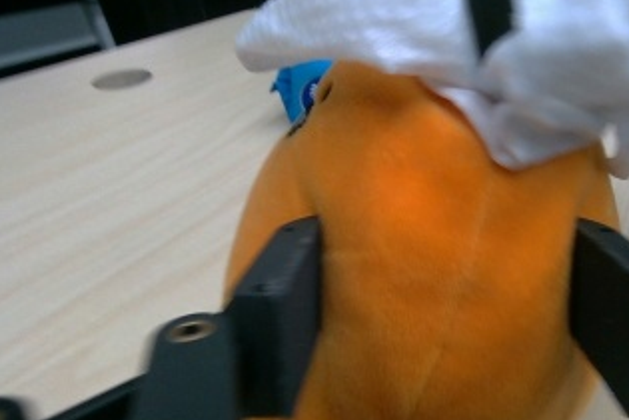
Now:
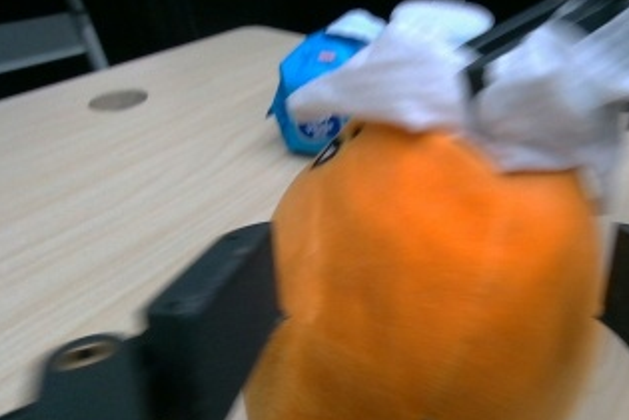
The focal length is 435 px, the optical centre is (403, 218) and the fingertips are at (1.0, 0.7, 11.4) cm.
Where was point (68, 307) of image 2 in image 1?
[64, 280]
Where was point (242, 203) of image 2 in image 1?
[245, 178]
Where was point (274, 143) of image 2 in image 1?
[279, 120]
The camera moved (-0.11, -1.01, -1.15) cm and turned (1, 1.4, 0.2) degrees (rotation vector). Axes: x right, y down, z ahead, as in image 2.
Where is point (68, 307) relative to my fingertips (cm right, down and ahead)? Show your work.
In image 1: (64, 280)
Lens distortion: small
Corrected for the turn = (64, 280) rotated by (-1, -1.4, -0.2) degrees = (46, 290)
Disparity in x = 46 - 68 = -22 px
Pixels from centre = 46 - 403 = -357 px
Depth = (focal length × move right - pixels from centre × move ahead) / disparity = (435 × (-0.11) - (-357) × (-1.15)) / (-22) = (-47.85 - 410.55) / (-22) = -458.4 / (-22) = 20.8 cm
Right of the camera ≈ -16.2 cm
Down from the camera ≈ 4.3 cm
From the fingertips = (right, down, depth) - fingertips = (-16.2, 4.3, 20.8) - (1.0, 0.7, 11.4) = (-17.2, 3.6, 9.4) cm
Is that point where the fingertips would close? no
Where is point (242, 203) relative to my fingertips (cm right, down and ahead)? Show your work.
In image 1: (245, 178)
Lens distortion: small
Corrected for the turn = (245, 178) rotated by (-1, -1.4, -0.2) degrees = (233, 186)
Disparity in y = 186 - 203 = -17 px
Pixels from centre = 186 - 218 = -32 px
Depth = (focal length × move down - pixels from centre × move ahead) / disparity = (435 × (-1.01) - (-32) × (-1.15)) / (-17) = (-439.35 - 36.8) / (-17) = -476.15 / (-17) = 28.0 cm
Right of the camera = (x - centre x) × depth / focal length = (242 - 403) × 28.0 / 435 = -10.4 cm
Down from the camera = (y - centre y) × depth / focal length = (203 - 218) × 28.0 / 435 = -1.0 cm
From the fingertips = (right, down, depth) - fingertips = (-10.4, -1.0, 28.0) - (1.0, 0.7, 11.4) = (-11.4, -1.7, 16.6) cm
Is that point where the fingertips would close? no
